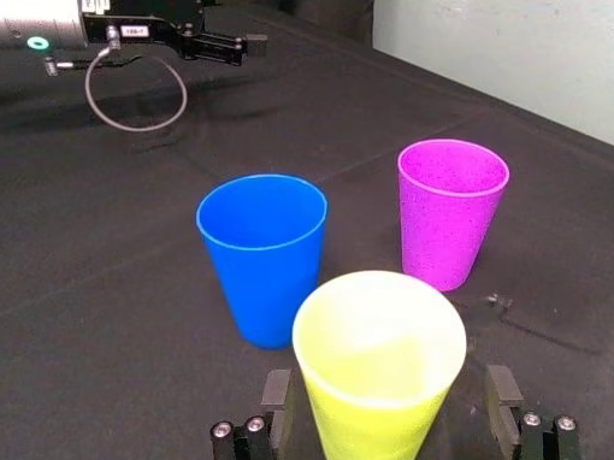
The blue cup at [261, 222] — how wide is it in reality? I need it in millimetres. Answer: 55 mm.
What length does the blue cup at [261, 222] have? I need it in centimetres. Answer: 9.2 cm.
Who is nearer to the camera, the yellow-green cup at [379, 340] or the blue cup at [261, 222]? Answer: The yellow-green cup.
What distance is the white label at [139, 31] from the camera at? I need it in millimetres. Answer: 404 mm.
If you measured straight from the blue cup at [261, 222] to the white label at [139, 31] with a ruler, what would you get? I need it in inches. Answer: 9.9 in.
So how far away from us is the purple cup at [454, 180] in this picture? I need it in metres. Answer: 0.312 m.
